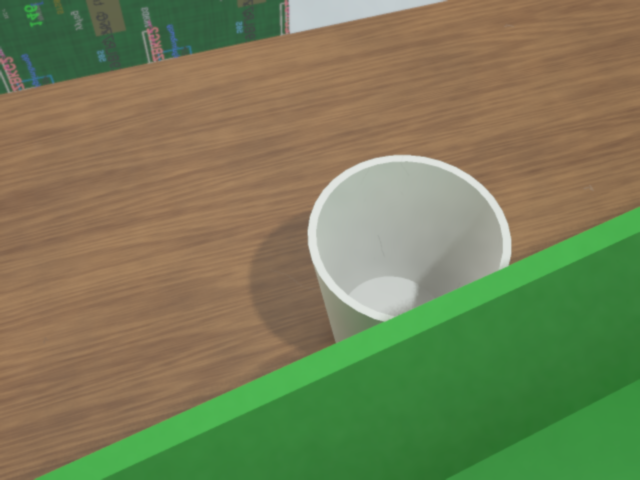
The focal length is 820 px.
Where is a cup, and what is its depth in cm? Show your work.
Pixel: (401, 239)
Edge pixels: (315, 268), (486, 191)
Size in the image = √((486 - 315)² + (268 - 191)²) = 188 px
True size ≈ 7.6 cm
Depth = focal length × true size / size in the image = 820 × 7.6 / 188 = 33.1 cm
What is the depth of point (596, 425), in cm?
35.0
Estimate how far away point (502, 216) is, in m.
0.318
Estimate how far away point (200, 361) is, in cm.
36.6
